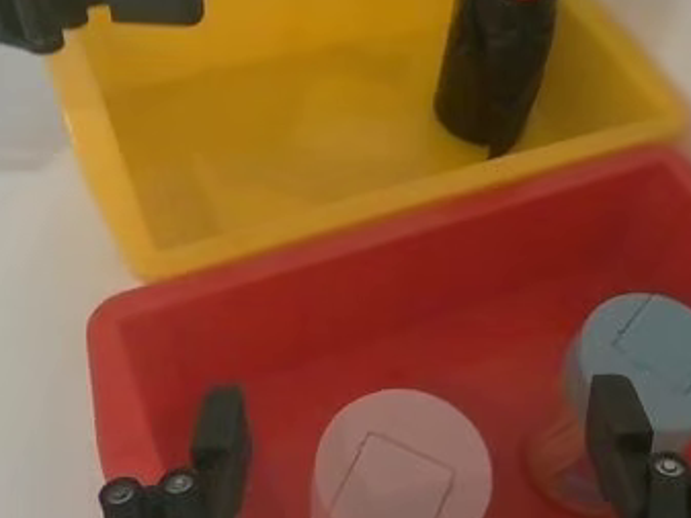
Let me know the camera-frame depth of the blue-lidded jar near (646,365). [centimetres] 24.2
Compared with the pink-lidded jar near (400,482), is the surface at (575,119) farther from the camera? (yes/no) yes
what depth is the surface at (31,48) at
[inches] 6.3
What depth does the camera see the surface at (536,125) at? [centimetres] 40.7
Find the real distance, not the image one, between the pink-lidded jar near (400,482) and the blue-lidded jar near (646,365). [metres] 0.086
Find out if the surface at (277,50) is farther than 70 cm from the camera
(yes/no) no
